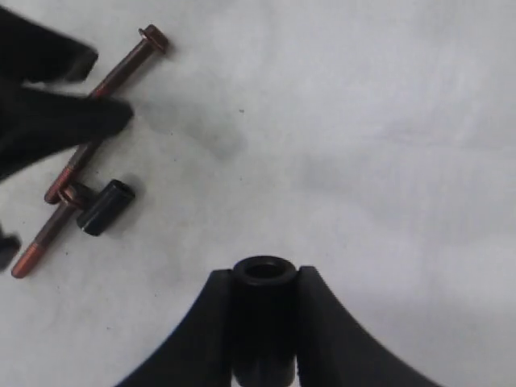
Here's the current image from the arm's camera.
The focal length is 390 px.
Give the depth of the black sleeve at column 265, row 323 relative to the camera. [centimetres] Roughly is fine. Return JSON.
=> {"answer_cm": 11}
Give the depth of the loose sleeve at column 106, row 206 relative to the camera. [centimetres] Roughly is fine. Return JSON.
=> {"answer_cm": 24}
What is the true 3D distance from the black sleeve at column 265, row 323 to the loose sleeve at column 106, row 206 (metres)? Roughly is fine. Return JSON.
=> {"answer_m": 0.17}
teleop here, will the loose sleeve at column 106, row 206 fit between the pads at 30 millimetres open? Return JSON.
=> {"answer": true}
